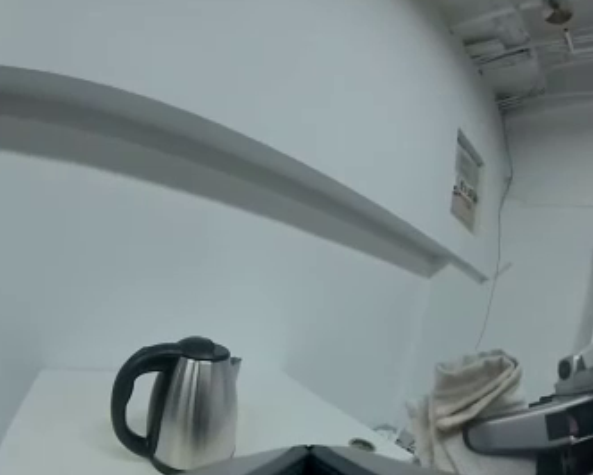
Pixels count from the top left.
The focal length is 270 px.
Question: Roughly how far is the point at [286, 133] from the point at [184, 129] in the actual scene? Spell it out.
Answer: two hundred seventy-eight millimetres

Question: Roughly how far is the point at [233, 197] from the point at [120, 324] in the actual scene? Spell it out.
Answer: four hundred ninety-six millimetres

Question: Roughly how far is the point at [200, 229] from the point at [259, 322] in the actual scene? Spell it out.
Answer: three hundred fifty-six millimetres

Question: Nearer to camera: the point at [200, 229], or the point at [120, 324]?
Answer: the point at [120, 324]

